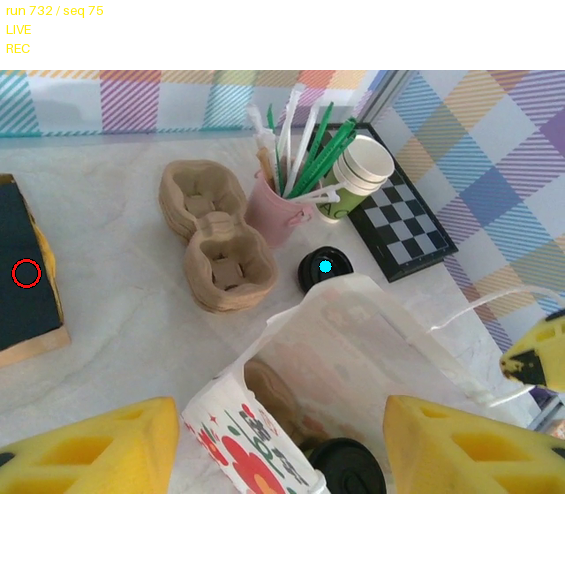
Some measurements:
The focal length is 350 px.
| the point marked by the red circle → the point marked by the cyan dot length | 15.7 in |
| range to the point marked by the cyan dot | 22.1 in |
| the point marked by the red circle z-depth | 14.9 in |
